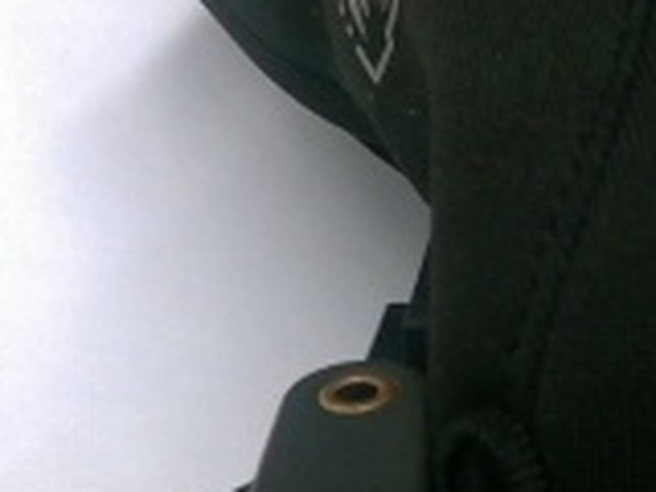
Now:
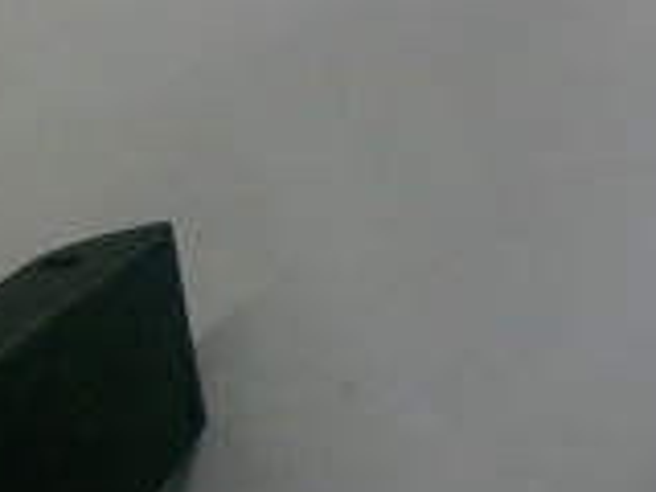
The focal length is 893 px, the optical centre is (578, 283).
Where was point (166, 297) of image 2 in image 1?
on the gripper
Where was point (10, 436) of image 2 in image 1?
on the gripper
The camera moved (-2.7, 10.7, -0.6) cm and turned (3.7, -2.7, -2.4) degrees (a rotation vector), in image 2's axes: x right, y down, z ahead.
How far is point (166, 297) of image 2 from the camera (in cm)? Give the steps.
Same point in image 1: it moves with the camera, so can't triangulate
Estimated depth ≈ 8.0 cm
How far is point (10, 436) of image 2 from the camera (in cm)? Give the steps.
Same point in image 1: it moves with the camera, so can't triangulate
Estimated depth ≈ 6.1 cm
